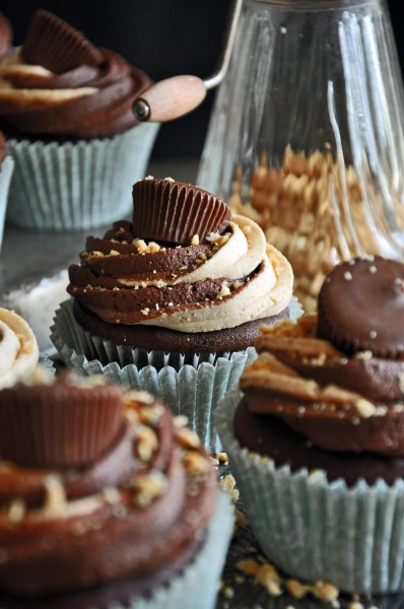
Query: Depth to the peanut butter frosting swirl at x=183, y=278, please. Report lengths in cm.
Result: 44.5
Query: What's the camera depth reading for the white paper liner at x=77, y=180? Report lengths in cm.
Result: 57.4
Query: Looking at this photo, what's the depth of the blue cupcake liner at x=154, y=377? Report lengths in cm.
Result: 45.2
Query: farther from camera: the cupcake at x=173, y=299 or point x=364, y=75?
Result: point x=364, y=75
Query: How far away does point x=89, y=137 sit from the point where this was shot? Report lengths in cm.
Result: 55.8
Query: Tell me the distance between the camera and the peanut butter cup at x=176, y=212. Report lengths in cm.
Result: 44.9
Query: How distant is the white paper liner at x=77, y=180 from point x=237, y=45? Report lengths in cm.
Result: 7.7
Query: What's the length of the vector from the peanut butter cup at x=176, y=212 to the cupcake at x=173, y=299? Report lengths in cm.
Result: 2.6
